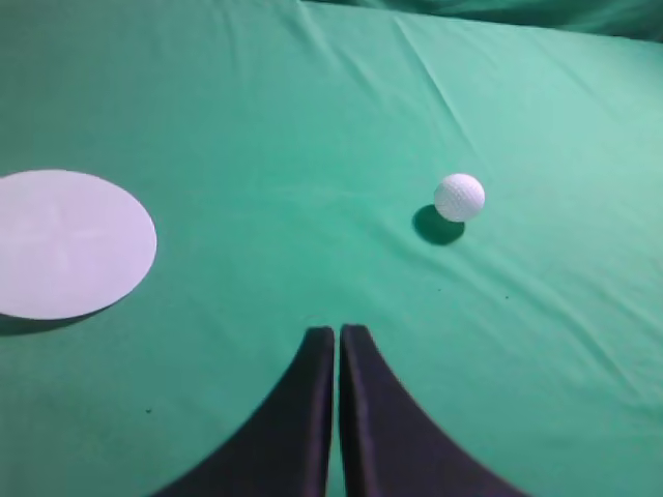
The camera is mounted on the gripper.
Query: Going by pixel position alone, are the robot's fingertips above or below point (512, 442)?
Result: The robot's fingertips appear above point (512, 442) in the image.
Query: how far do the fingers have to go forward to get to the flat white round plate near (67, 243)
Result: 19.6 centimetres from the fingertips.
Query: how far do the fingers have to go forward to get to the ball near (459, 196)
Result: 28.1 centimetres from the fingertips.
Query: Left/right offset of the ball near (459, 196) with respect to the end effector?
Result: Roughly 9.6 centimetres right for the ball near (459, 196).
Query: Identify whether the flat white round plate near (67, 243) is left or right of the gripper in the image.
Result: My answer: left.
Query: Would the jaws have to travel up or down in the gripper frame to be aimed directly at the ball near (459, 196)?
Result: Move down.
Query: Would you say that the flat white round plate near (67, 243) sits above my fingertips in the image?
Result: Yes.
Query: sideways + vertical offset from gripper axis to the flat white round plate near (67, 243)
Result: Go 16.9 centimetres left and 5.0 centimetres down.
